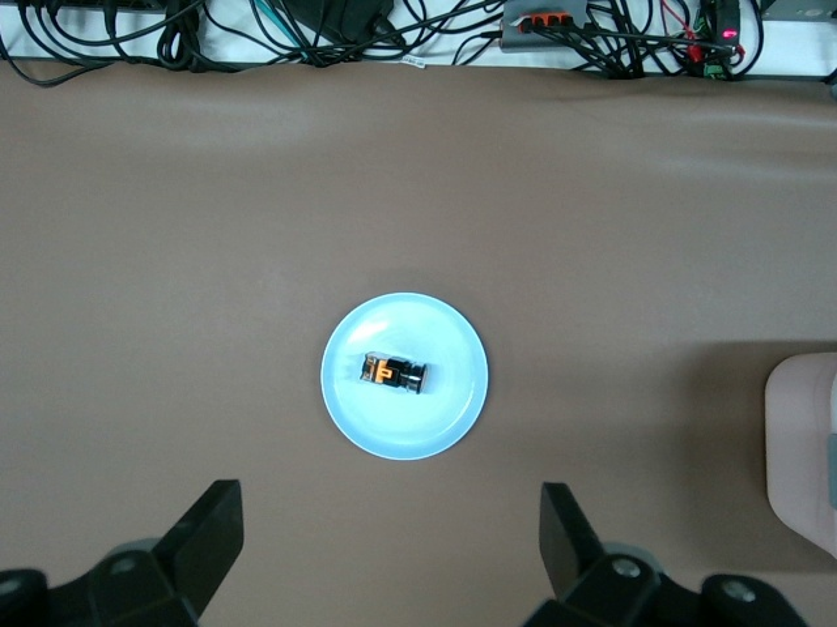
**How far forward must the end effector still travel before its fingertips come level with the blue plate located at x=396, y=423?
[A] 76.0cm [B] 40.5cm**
B

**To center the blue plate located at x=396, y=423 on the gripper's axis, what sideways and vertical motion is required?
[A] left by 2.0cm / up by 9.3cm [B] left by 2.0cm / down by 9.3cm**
B

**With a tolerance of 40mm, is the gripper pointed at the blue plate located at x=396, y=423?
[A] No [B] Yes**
A

